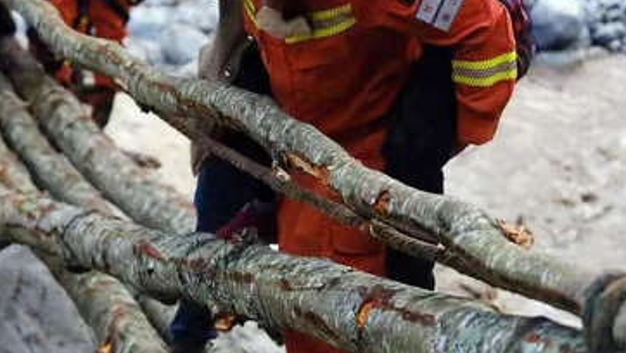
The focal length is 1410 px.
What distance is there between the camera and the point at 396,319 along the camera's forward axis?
2576 millimetres

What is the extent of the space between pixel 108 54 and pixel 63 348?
1.75 m

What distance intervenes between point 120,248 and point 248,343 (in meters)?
2.10

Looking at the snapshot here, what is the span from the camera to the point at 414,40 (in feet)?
10.2

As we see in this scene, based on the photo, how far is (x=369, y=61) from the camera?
10.3 ft

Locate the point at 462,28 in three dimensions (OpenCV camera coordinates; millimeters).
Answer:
(304, -302, 2886)

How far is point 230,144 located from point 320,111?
1.45ft

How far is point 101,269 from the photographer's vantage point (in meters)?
3.83

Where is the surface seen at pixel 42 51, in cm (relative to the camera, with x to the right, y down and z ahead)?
(-120, -56, 619)

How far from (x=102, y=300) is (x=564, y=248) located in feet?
9.87

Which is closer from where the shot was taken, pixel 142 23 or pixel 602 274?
pixel 602 274

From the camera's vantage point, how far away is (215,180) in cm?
363

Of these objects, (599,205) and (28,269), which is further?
(599,205)

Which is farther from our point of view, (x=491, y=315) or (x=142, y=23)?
(x=142, y=23)

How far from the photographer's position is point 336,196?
116 inches

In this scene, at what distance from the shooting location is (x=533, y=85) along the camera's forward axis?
8448 mm

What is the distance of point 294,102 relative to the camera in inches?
125

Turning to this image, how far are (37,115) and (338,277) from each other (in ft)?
9.70

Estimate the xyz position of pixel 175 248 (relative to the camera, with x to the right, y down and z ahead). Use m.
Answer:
(-0.33, 0.17, 3.41)

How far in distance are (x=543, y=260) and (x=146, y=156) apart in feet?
15.7

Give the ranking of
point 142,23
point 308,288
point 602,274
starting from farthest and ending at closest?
point 142,23 > point 308,288 > point 602,274

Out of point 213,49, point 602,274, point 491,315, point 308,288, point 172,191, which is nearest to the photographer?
point 602,274

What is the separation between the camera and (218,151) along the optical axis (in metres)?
3.33
